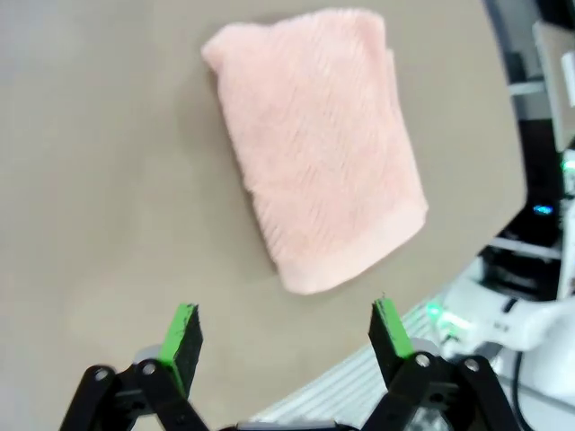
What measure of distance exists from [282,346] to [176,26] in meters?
0.375

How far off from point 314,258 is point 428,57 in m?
0.383

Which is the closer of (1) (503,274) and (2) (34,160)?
(2) (34,160)

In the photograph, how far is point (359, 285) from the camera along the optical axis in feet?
1.365

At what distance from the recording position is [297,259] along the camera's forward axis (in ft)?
0.973

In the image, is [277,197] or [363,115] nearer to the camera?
[277,197]

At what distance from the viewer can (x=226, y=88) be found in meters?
0.260

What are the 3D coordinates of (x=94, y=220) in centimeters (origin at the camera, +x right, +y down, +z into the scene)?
(-17.6, 0.0, 26.4)

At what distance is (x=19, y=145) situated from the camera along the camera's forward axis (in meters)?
0.221

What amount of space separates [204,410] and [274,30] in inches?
16.11

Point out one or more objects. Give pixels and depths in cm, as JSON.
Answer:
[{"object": "towel", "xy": [314, 145], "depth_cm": 28.2}]

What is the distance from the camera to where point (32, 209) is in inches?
9.22

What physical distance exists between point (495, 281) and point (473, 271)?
5.477 ft

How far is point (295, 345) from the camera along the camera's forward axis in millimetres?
380

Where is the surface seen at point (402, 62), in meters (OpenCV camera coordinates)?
(0.169, -0.230, 0.415)

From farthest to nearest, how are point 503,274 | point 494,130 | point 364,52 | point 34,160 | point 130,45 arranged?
point 503,274 → point 494,130 → point 364,52 → point 130,45 → point 34,160

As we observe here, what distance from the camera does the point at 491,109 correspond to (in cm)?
54.2

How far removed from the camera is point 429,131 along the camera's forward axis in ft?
1.482
